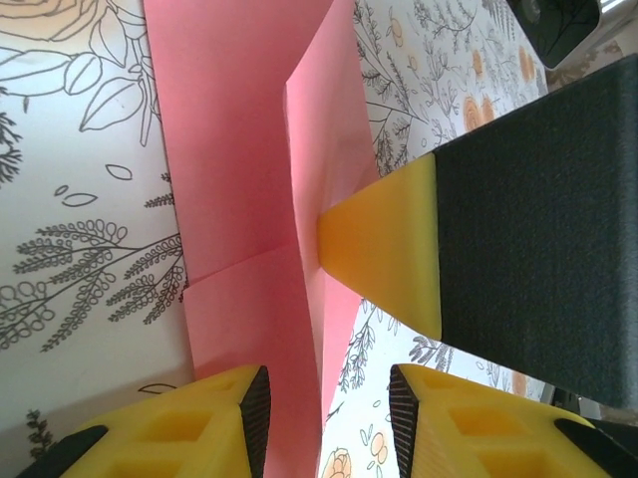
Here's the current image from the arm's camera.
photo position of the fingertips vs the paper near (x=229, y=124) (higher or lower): lower
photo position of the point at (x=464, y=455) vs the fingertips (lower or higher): lower
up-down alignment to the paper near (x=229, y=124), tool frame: up: 5cm
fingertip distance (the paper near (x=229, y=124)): 7cm
